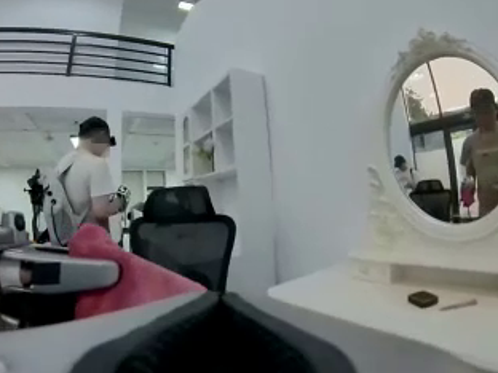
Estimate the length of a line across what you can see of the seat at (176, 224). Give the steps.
Actual size ~ 47.8 cm
Endpoints: (145, 209), (231, 250)
Size in pixels = sqrt((231 - 145)**2 + (250 - 209)**2) = 95 px
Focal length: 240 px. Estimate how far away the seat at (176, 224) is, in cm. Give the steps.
Distance = focal length * actual size / size in pixels = 240 * 47.8 / 95 = 120.8 cm
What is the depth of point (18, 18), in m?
2.662
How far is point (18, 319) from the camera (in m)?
0.159
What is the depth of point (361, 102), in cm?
96.5
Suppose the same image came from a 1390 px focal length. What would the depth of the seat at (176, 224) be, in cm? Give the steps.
Distance = focal length * actual size / size in pixels = 1390 * 47.8 / 95 = 699.4 cm
